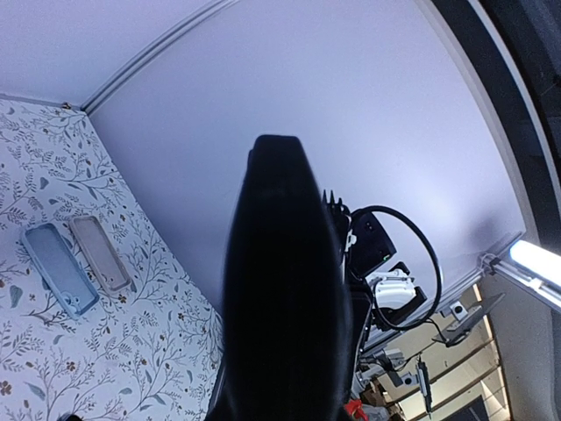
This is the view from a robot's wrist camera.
In this photo, of point x=508, y=343 and point x=126, y=84, the more distant one is point x=508, y=343.
The distance of point x=508, y=343 from point x=50, y=308 is about 514 cm.
Measured from the camera, the farther of point x=371, y=297 and point x=373, y=224 is point x=373, y=224.
Point x=373, y=224 and point x=400, y=190 are 50 cm apart.
Of point x=187, y=295 and point x=50, y=308, nearest the camera position is point x=50, y=308.
Going straight from point x=371, y=297 to point x=187, y=295 covers 54 cm.
From the viewpoint of this photo, point x=400, y=190 is 73 cm away.
